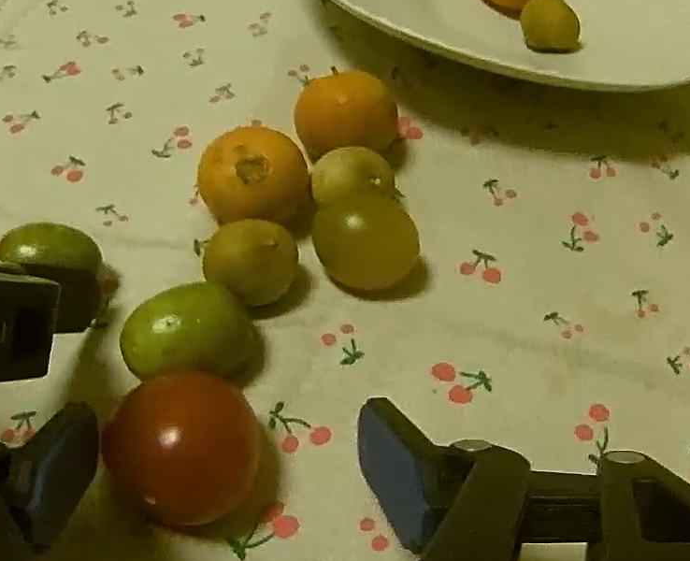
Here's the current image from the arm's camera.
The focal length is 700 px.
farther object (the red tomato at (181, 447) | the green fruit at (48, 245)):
The green fruit
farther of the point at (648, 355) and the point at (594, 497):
The point at (648, 355)
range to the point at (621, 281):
22.0 cm
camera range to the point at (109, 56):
29.1 cm
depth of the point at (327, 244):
20.6 cm
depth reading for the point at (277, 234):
19.6 cm
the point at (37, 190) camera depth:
23.5 cm
